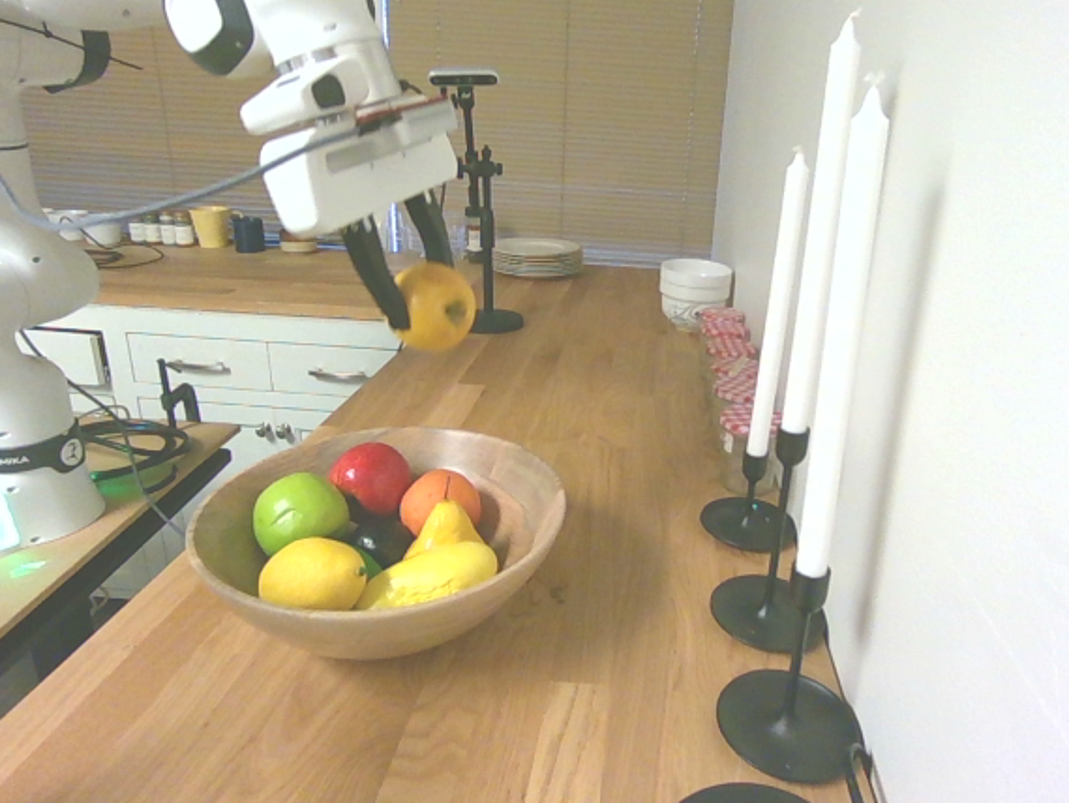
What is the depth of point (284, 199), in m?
0.538
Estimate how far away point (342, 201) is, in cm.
56.0
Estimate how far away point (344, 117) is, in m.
0.555
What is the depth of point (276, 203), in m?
0.543
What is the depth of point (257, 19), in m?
0.558
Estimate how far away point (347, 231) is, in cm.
58.4
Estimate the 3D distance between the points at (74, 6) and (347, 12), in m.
0.325
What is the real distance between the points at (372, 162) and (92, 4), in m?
0.343
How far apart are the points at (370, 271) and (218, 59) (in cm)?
20.4
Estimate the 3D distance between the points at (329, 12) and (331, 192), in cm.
13.2
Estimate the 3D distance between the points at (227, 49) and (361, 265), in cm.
19.3
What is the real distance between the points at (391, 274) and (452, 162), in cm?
14.2
